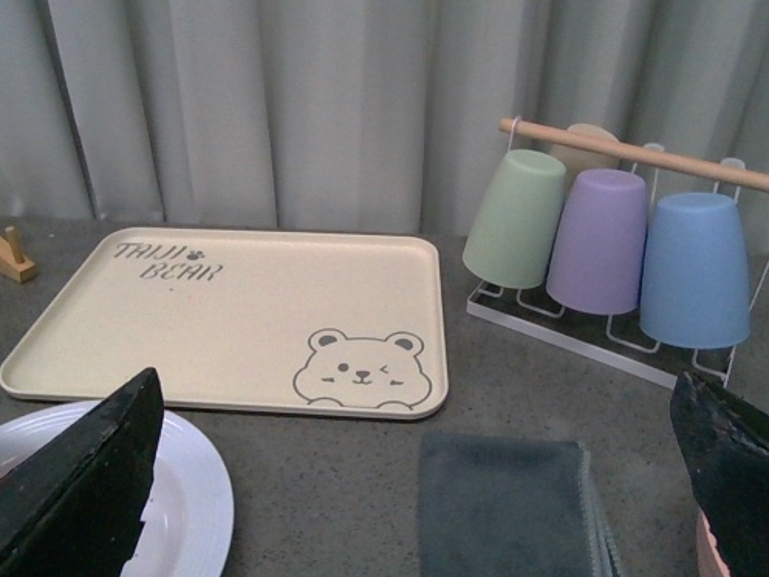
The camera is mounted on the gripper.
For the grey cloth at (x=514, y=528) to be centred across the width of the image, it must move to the left.
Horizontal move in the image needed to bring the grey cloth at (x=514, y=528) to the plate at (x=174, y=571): left.
